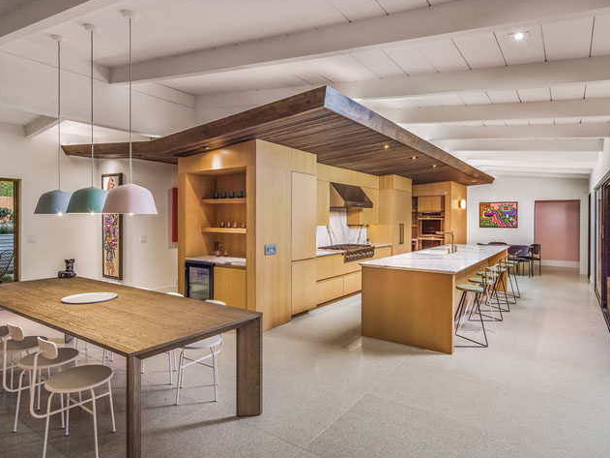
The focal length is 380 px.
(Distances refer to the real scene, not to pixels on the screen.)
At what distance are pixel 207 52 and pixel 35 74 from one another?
5.84 ft

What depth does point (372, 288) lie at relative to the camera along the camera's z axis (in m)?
4.64

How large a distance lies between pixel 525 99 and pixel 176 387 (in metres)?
4.81

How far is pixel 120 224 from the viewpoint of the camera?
709cm

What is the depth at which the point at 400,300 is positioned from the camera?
4.41 m

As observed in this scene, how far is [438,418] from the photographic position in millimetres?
2760

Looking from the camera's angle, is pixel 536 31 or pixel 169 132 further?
pixel 169 132

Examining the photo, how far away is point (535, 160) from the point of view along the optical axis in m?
7.70

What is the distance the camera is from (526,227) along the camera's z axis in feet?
36.7

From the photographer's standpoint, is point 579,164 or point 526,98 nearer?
point 526,98

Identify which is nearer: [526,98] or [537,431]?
[537,431]

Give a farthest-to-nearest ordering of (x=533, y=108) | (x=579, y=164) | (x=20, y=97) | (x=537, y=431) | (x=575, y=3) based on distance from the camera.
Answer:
(x=579, y=164) > (x=533, y=108) > (x=20, y=97) > (x=537, y=431) > (x=575, y=3)

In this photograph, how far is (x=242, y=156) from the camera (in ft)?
16.0

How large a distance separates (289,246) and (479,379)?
2826 mm

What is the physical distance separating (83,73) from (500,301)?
272 inches

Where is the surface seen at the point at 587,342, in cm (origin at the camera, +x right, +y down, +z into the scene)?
(332, 133, 447)

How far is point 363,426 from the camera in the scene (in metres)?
2.66

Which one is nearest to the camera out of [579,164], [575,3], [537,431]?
[575,3]

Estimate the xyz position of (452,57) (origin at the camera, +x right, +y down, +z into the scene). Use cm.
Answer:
(134, -155, 346)

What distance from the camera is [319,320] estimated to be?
5395 millimetres

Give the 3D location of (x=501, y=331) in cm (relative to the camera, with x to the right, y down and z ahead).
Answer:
(252, 132, 490)

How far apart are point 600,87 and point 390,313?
3.20 metres

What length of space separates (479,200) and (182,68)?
413 inches
